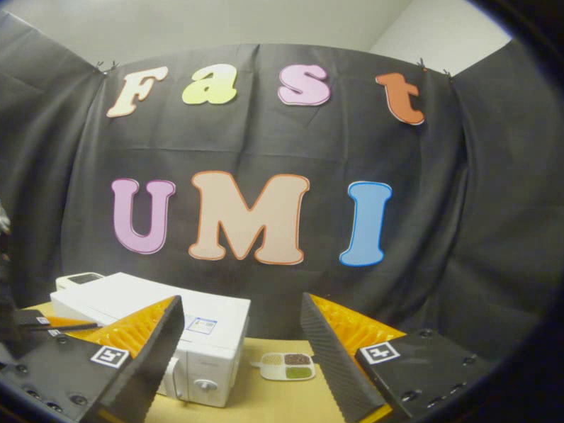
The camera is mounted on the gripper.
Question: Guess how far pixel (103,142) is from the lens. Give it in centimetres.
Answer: Roughly 69.2cm.

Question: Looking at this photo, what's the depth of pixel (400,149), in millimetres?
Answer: Roughly 715mm from the viewpoint.

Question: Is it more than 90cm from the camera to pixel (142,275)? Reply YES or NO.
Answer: NO

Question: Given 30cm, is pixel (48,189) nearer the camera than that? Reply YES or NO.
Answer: NO

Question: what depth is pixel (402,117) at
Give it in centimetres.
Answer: Estimated at 71.7cm.

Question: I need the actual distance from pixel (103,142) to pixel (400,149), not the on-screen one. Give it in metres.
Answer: Best guess: 1.179m.

